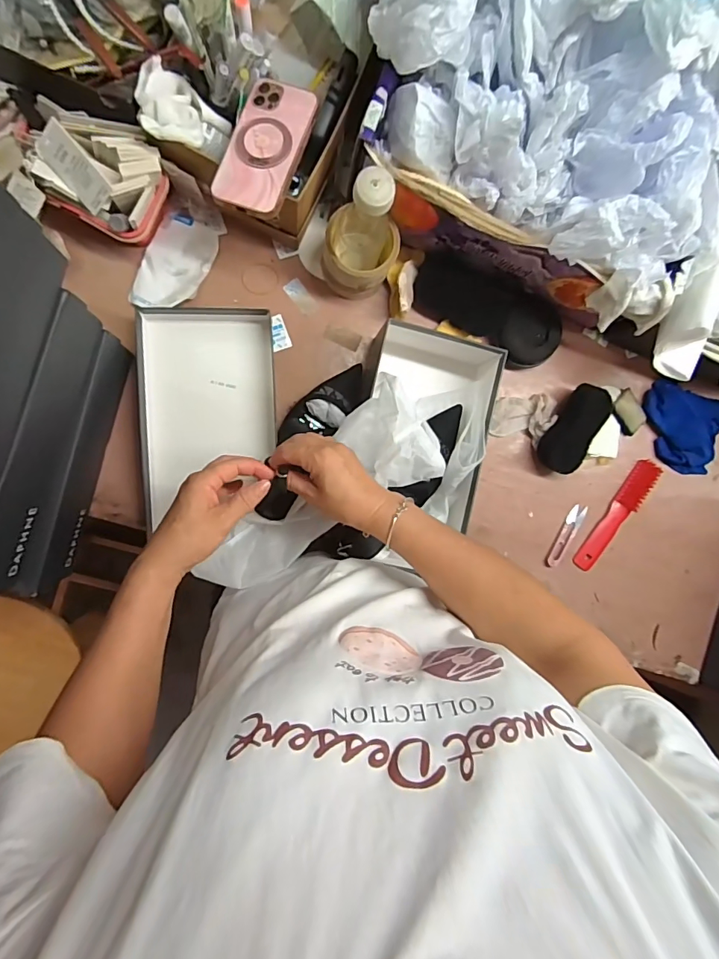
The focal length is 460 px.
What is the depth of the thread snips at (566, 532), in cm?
68.7
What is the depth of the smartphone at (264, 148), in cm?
48.5
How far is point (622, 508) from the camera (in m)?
0.684
